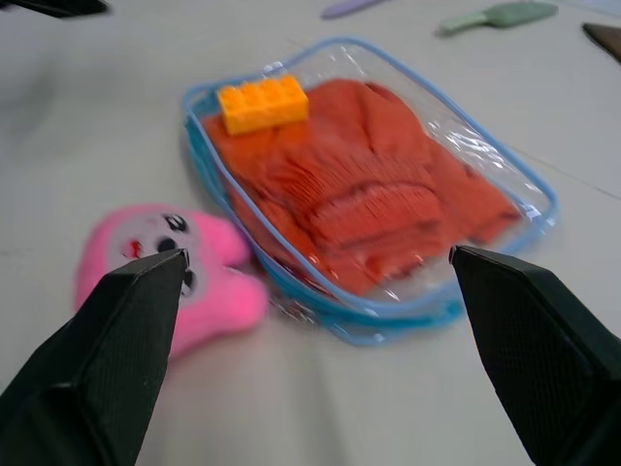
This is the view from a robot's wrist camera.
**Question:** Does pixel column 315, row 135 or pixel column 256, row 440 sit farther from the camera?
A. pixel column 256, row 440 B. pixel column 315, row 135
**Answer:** B

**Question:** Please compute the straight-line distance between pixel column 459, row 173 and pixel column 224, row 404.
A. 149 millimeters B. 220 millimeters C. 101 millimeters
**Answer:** B

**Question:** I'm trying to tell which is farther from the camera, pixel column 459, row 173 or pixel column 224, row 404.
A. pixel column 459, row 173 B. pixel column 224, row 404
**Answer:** A

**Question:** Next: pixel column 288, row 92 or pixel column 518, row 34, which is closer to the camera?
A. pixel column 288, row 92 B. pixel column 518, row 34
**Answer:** A

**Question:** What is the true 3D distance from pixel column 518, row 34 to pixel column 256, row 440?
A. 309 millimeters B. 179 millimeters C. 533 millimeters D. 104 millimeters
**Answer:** C

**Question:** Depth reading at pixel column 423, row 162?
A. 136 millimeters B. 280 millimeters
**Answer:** B

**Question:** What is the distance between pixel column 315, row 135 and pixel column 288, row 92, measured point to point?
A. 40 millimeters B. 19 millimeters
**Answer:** A

